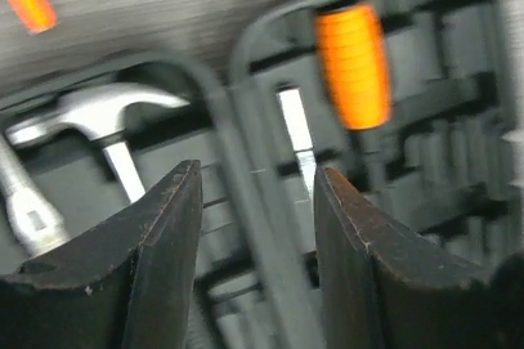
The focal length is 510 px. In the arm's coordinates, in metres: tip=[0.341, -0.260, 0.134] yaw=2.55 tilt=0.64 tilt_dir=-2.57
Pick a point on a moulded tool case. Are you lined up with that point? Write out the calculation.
Moulded tool case: pixel (255, 348)
Spot straight below the gripper: (202, 97)
Error right in the image ≈ 0.030 m
Error up in the image ≈ -0.159 m
Image right, in the arm's axes = (cos(yaw), sin(yaw)) = (cos(2.55), sin(2.55)) = (-0.830, 0.558)
Image up, in the arm's axes = (-sin(yaw), cos(yaw)) = (-0.558, -0.830)
Move = error right × image right + error up × image up = 0.030 × (-0.830, 0.558) + (-0.159) × (-0.558, -0.830) = (0.064, 0.149) m
New position = tip + move = (0.341, -0.260) + (0.064, 0.149) = (0.405, -0.111) m
Distance to move = √(0.064² + 0.149²) = 0.162 m
Lined up (within 0.02 m)? 0.162 ≥ 0.02, so no
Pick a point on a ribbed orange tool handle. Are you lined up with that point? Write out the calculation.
Ribbed orange tool handle: pixel (349, 32)
Spot straight below the gripper: (202, 97)
Error right in the image ≈ 0.070 m
Error up in the image ≈ 0.028 m
Image right, in the arm's axes = (cos(yaw), sin(yaw)) = (cos(2.55), sin(2.55)) = (-0.830, 0.558)
Image up, in the arm's axes = (-sin(yaw), cos(yaw)) = (-0.558, -0.830)
Move = error right × image right + error up × image up = 0.070 × (-0.830, 0.558) + 0.028 × (-0.558, -0.830) = (-0.074, 0.016) m
New position = tip + move = (0.341, -0.260) + (-0.074, 0.016) = (0.267, -0.244) m
Distance to move = √((-0.074)² + 0.016²) = 0.076 m
Lined up (within 0.02 m)? 0.076 ≥ 0.02, so no
